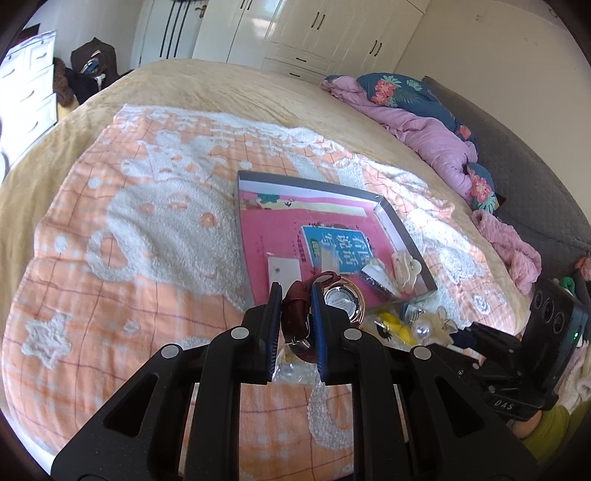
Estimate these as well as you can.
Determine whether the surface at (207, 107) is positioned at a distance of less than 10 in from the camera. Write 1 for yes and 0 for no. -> 0
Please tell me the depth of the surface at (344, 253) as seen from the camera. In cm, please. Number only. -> 33.7
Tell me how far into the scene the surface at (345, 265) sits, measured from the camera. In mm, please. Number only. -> 322
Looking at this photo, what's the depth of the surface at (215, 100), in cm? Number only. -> 59.6
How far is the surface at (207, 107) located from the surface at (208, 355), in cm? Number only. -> 66.6
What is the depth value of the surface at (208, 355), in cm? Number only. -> 6.4
